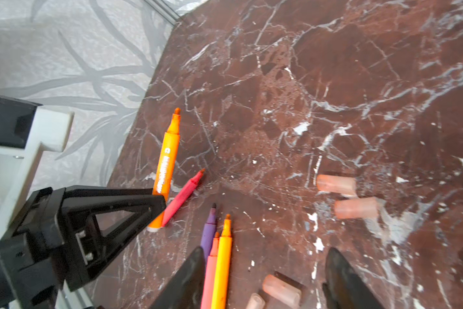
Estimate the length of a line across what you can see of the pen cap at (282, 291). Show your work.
True size ≈ 3.8 cm
Edges: (264, 280), (299, 301)
Size in the image = √((299 - 264)² + (301 - 280)²) = 41 px
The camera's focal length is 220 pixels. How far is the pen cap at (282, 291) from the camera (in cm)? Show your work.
Depth = focal length · true size / size in the image = 220 · 3.8 / 41 = 20.4 cm
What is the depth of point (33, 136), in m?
0.157
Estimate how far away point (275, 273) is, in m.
0.231
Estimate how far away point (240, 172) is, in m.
0.313
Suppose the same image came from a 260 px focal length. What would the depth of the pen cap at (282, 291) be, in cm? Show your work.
Depth = focal length · true size / size in the image = 260 · 3.8 / 41 = 24.1 cm
